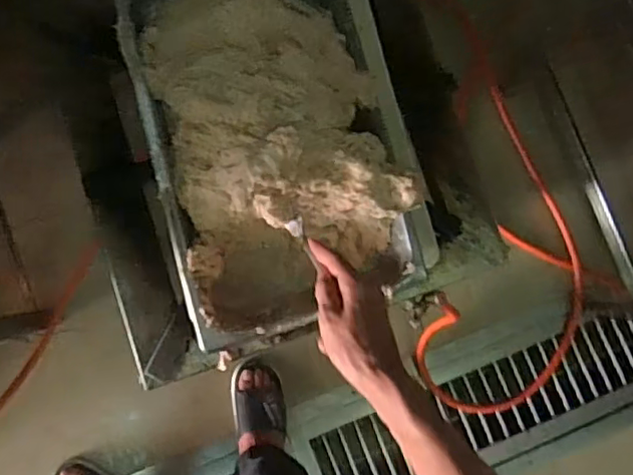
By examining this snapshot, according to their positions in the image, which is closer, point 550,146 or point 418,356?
point 418,356

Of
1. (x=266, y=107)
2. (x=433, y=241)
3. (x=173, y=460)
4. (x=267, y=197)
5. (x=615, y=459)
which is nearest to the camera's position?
(x=267, y=197)

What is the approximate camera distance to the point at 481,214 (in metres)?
0.996

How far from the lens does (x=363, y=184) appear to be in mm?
808

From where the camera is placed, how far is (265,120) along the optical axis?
756mm

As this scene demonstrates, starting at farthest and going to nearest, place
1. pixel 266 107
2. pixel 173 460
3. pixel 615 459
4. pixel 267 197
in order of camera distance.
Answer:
pixel 615 459, pixel 173 460, pixel 266 107, pixel 267 197

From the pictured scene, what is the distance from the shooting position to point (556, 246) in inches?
67.64

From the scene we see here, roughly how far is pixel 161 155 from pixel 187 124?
0.057 metres

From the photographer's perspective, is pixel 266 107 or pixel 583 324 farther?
pixel 583 324

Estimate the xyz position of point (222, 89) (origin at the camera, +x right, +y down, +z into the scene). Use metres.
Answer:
(-0.119, -0.186, 0.727)

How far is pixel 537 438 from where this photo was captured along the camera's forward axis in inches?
64.26

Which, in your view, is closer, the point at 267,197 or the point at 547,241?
the point at 267,197

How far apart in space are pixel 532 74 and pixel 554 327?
2.173ft

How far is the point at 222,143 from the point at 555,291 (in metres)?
1.181

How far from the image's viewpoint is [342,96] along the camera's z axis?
85.3 cm

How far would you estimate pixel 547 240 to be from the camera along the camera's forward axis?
1.741 metres

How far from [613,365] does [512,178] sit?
56.0 cm

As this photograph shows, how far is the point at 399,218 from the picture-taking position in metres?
0.863

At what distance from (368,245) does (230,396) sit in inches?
27.44

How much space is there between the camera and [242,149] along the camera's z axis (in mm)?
741

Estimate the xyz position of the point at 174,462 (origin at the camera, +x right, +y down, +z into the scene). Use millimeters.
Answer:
(-334, 522, 1399)

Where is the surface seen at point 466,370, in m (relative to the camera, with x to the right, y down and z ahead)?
(0.378, 0.335, 1.597)

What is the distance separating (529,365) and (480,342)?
0.146 meters
